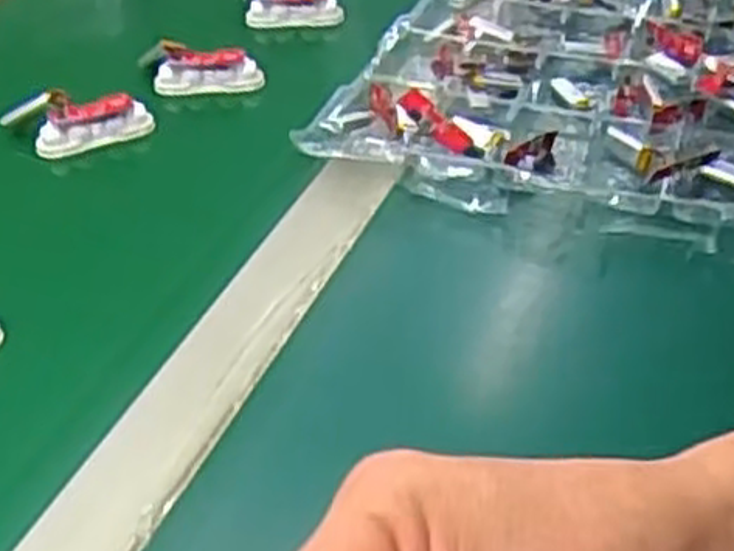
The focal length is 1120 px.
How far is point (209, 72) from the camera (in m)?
0.646
